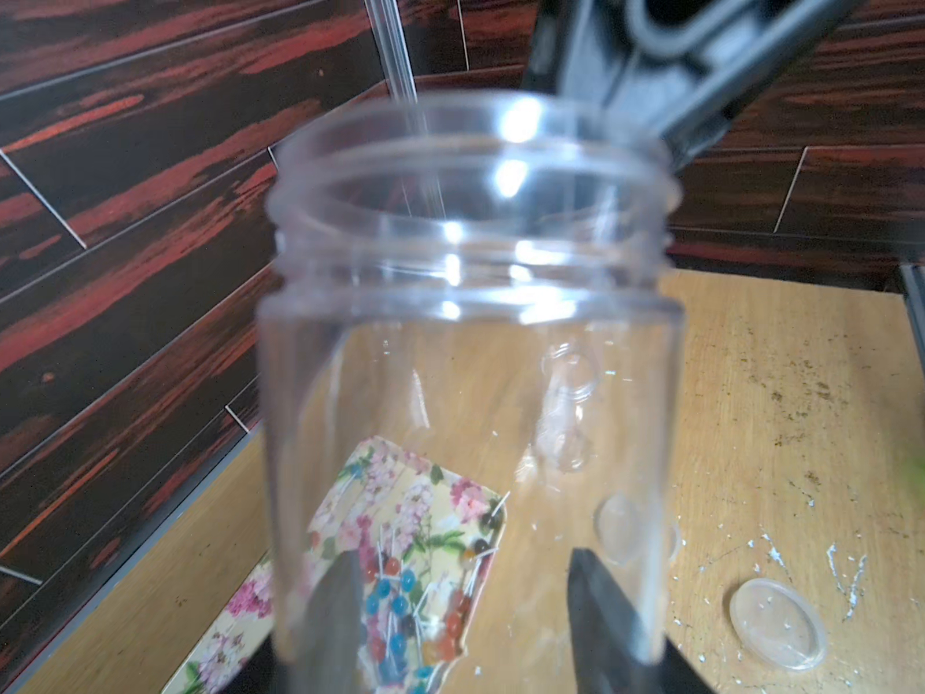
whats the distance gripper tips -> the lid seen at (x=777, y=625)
13.5 inches, roughly.
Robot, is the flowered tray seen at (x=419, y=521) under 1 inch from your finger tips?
No.
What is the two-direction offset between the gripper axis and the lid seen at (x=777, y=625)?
The gripper should go 9.5 inches right and 8.5 inches down.
